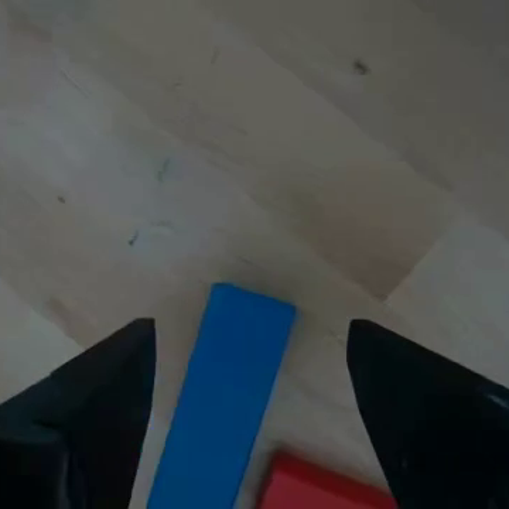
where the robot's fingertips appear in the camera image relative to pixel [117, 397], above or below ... above
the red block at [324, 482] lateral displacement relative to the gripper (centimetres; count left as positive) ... -3
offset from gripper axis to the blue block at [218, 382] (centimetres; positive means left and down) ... (1, 4)
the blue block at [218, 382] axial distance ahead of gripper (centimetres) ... 3
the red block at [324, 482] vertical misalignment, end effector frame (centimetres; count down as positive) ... 7
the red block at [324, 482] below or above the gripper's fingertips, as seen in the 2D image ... below
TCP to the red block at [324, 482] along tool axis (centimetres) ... 2
